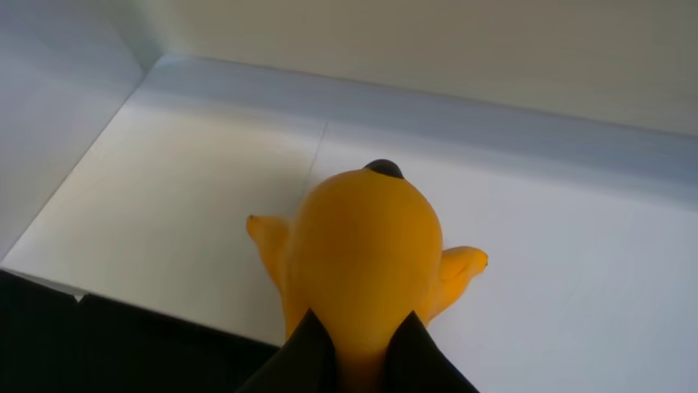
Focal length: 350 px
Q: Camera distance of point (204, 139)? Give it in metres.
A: 0.254 m
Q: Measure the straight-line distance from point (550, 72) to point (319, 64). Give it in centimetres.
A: 16.1 cm
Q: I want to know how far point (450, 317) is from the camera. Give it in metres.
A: 0.186 m
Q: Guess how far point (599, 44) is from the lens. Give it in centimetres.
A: 20.4 cm
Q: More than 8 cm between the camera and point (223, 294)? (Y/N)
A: Y
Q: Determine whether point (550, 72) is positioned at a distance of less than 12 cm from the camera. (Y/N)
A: N
